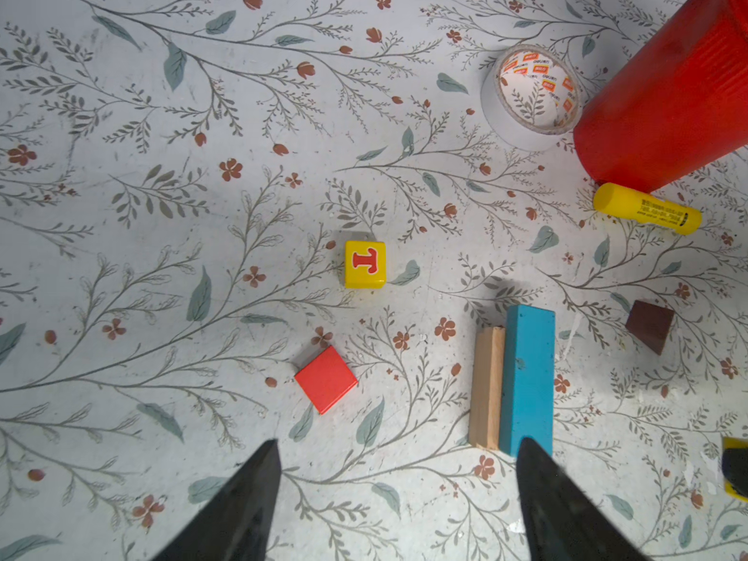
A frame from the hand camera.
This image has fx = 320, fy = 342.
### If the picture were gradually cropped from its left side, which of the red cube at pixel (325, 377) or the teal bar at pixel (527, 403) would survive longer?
The teal bar

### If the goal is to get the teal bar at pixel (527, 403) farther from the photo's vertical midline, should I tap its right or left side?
Left

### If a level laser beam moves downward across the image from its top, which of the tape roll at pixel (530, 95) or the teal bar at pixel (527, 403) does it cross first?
The tape roll

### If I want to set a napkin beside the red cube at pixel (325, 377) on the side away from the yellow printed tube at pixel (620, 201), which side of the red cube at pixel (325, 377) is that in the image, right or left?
Left

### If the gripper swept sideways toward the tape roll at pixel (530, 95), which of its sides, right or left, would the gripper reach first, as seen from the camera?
Left

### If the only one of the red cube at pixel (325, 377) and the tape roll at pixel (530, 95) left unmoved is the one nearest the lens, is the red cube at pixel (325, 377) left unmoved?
Yes

